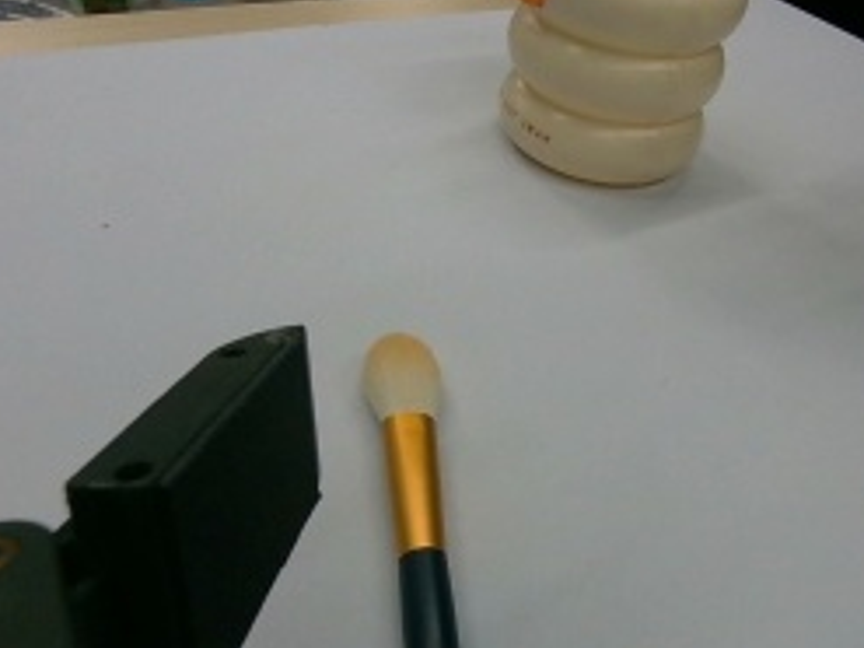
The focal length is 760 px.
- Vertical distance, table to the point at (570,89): 4.8 cm
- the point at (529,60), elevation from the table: 5.2 cm
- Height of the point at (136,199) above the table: 0.0 cm
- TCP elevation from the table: 10.7 cm
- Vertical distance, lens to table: 18.4 cm
